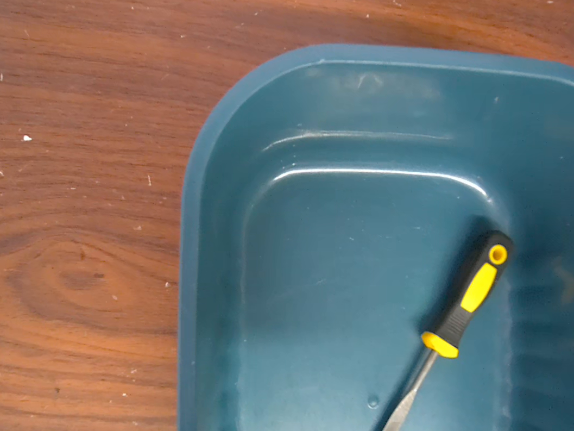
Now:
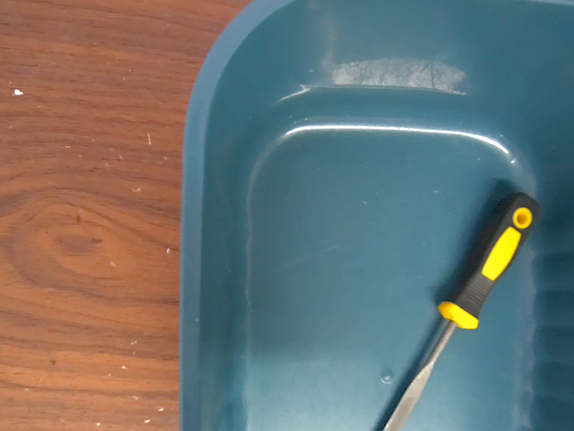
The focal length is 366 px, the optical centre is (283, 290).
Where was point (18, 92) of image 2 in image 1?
[27, 138]
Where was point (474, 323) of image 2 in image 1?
[454, 352]
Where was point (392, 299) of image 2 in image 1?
[377, 329]
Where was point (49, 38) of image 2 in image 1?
[56, 88]
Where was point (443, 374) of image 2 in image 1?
[426, 399]
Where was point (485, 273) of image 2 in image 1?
[464, 305]
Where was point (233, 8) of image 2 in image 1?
[228, 58]
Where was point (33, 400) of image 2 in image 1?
[38, 427]
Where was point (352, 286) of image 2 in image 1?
[339, 317]
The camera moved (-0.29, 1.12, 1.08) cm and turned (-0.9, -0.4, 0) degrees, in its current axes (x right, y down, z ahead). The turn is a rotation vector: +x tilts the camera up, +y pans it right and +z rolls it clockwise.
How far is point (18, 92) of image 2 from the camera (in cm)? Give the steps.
Same point in image 1: (27, 138)
Lens distortion: small, but non-square pixels can throw off triangulation
Depth by eye ≈ 15.6 cm
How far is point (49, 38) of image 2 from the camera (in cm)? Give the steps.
Same point in image 1: (56, 88)
Lens distortion: small, but non-square pixels can throw off triangulation
Depth by eye ≈ 15.7 cm
